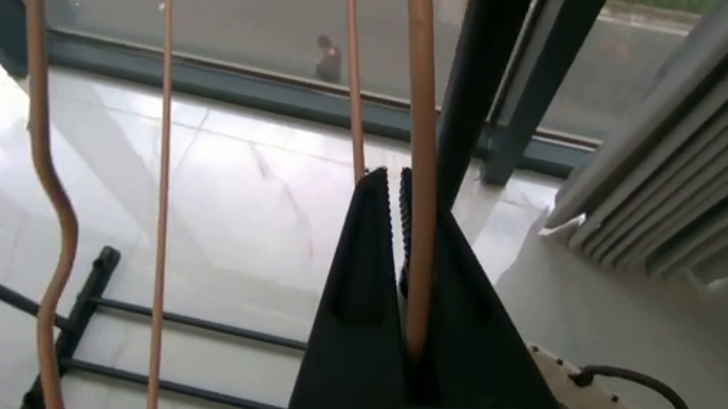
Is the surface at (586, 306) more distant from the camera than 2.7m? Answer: no
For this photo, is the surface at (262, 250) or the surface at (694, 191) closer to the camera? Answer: The closer one is the surface at (694, 191).
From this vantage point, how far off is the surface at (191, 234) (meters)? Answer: 1.21m, roughly.
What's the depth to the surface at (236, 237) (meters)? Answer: Its depth is about 1.21m.
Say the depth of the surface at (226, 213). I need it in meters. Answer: About 1.24m.
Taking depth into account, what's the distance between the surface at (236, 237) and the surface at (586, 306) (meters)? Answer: Best guess: 0.90m.
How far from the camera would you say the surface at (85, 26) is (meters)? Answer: Approximately 1.39m.
